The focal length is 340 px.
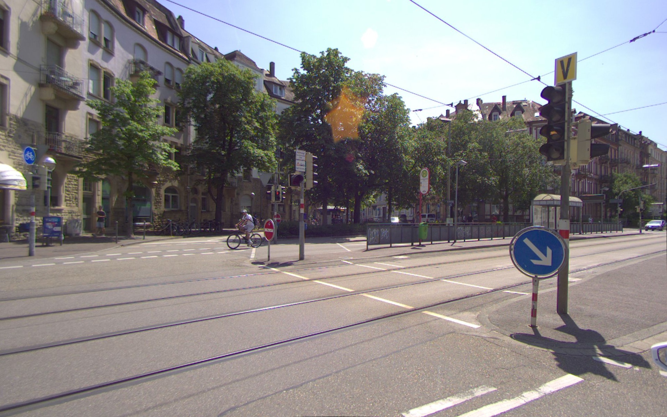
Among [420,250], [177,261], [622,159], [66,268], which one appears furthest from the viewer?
[622,159]

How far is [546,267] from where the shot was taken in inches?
176

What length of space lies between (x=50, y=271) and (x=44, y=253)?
5.29 meters

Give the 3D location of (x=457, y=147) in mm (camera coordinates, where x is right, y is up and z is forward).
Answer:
(12540, 6354, 35404)

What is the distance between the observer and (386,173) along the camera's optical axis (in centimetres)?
2998

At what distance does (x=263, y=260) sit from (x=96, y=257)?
5.75m

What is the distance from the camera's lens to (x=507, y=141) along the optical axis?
136 feet

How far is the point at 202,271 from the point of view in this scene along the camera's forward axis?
844cm

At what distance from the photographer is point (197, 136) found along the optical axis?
30911 millimetres

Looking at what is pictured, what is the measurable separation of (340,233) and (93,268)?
52.4ft

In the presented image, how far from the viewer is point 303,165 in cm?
1114

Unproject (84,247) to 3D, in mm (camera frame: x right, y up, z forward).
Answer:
(-10726, -1486, 14599)

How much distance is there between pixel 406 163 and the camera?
26.5 m

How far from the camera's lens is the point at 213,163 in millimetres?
31247

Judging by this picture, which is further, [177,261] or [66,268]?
[177,261]

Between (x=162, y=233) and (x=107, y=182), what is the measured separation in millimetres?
5708

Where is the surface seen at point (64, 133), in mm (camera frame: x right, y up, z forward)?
(-15955, 4356, 20099)

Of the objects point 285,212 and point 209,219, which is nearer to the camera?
point 209,219

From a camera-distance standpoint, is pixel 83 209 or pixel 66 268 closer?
pixel 66 268

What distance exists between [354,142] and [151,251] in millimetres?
18327

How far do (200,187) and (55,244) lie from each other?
19.4 m

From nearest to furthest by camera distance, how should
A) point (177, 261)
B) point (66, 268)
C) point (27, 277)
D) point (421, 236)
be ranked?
point (27, 277)
point (66, 268)
point (177, 261)
point (421, 236)

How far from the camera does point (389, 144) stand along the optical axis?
27468 millimetres
